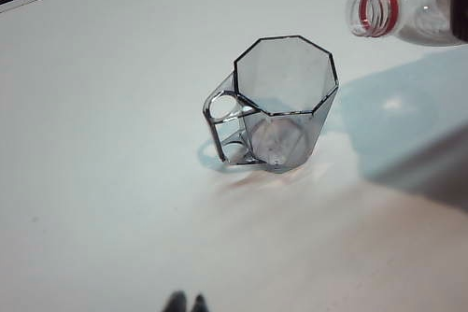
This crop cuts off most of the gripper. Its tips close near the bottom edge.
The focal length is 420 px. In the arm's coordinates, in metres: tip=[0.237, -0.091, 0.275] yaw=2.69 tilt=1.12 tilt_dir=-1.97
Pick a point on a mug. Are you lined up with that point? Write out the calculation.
Mug: at (283, 81)
Going straight down, the gripper lands: below the image
Gap right in the image: about 0.036 m
Gap up in the image: about 0.239 m
Image right, in the arm's axes = (cos(yaw), sin(yaw)) = (cos(2.69), sin(2.69)) = (-0.900, 0.436)
Image up, in the arm's axes = (-sin(yaw), cos(yaw)) = (-0.436, -0.900)
Move = gap right * image right + gap up * image up = 0.036 * (-0.900, 0.436) + 0.239 * (-0.436, -0.900) = (-0.137, -0.199) m
Goal = tip + move = (0.237, -0.091) + (-0.137, -0.199) = (0.100, -0.290) m
Length of the move = sqrt((-0.137)^2 + (-0.199)^2) = 0.242 m
Lined up (within 0.02 m)? 0.242 >= 0.02, so no
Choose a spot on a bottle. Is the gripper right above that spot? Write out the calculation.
Bottle: at (407, 8)
Going straight down, the gripper lands: below the image
Gap right in the image: about 0.110 m
Gap up in the image: about 0.200 m
Image right, in the arm's axes = (cos(yaw), sin(yaw)) = (cos(2.69), sin(2.69)) = (-0.900, 0.436)
Image up, in the arm's axes = (-sin(yaw), cos(yaw)) = (-0.436, -0.900)
Move = gap right * image right + gap up * image up = 0.110 * (-0.900, 0.436) + 0.200 * (-0.436, -0.900) = (-0.186, -0.132) m
Goal = tip + move = (0.237, -0.091) + (-0.186, -0.132) = (0.051, -0.223) m
Length of the move = sqrt((-0.186)^2 + (-0.132)^2) = 0.228 m
Lined up (within 0.02 m)? 0.228 >= 0.02, so no
